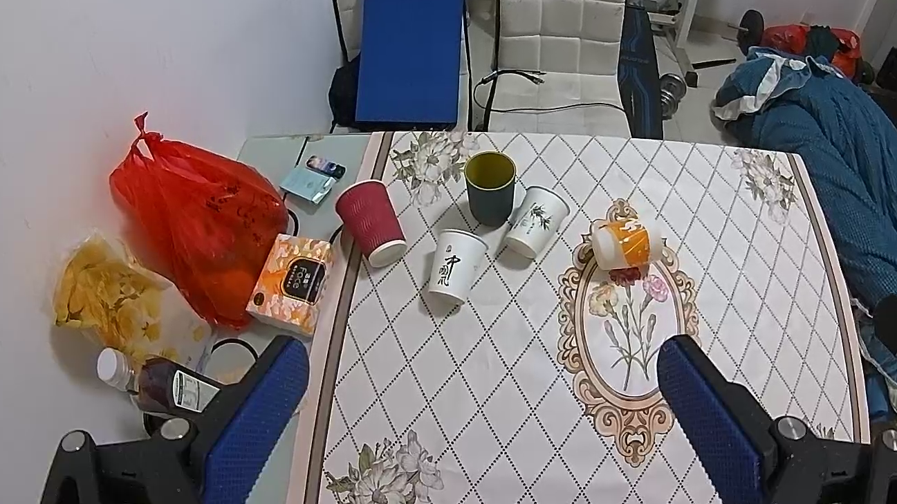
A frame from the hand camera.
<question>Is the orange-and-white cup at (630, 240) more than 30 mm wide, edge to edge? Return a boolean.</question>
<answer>True</answer>
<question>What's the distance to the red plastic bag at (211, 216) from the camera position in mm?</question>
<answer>It's roughly 518 mm from the lens.</answer>
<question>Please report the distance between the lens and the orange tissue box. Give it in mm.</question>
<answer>Looks like 551 mm.</answer>
